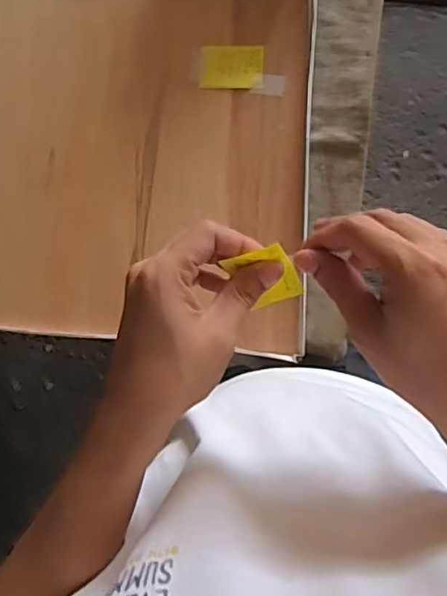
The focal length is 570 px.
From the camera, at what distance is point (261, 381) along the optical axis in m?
0.592

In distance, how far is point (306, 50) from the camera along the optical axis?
65.1cm

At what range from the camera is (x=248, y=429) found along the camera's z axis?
47.5cm

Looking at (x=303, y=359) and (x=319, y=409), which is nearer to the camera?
(x=319, y=409)

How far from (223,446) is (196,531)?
0.342ft

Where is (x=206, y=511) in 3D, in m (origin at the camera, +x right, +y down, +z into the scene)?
(-0.012, 0.122, 0.357)

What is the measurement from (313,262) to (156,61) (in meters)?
0.416

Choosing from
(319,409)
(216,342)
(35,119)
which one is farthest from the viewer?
(35,119)

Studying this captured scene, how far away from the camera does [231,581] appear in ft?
0.996

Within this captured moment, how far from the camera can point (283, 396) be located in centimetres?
54.1

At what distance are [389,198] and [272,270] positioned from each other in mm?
1165

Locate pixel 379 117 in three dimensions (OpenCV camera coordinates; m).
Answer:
(0.392, -0.463, 1.451)

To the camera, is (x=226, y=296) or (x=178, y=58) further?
(x=178, y=58)

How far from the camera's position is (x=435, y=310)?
11.43 inches

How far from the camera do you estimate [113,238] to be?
2.155 ft

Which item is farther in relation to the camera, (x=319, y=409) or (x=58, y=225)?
(x=58, y=225)

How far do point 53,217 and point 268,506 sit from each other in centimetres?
42.3

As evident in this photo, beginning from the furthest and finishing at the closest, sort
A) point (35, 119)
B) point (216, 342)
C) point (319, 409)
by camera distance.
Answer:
1. point (35, 119)
2. point (319, 409)
3. point (216, 342)

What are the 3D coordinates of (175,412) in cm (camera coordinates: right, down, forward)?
(-2.8, 6.1, 32.8)

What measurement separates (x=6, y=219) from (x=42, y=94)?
157 mm

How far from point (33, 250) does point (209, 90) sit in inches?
11.19

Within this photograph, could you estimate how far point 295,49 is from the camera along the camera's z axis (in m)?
0.651

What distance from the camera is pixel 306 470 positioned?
40.7cm
